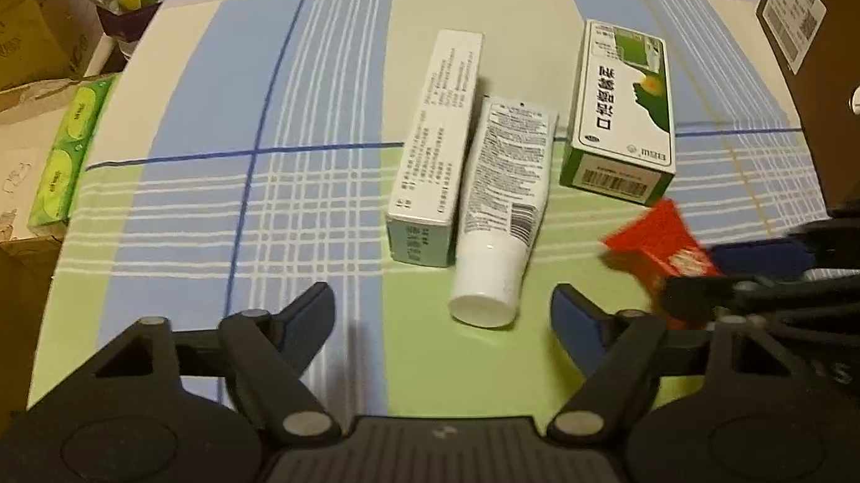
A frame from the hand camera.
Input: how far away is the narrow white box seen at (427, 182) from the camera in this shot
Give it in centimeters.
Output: The depth is 19.2 centimeters.
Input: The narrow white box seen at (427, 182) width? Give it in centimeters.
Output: I'd estimate 2.6 centimeters.
